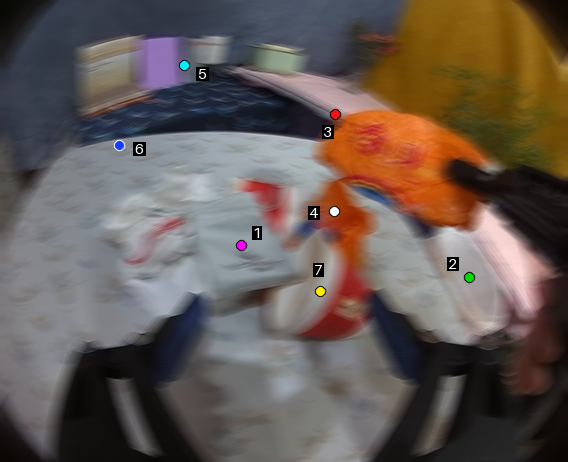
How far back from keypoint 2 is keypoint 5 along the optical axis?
About 21 cm
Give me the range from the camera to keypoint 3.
About 53 cm
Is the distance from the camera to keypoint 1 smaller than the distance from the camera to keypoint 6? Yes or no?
Yes
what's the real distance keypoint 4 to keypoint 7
About 11 cm
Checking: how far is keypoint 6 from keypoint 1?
About 33 cm
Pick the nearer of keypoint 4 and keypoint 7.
Keypoint 7
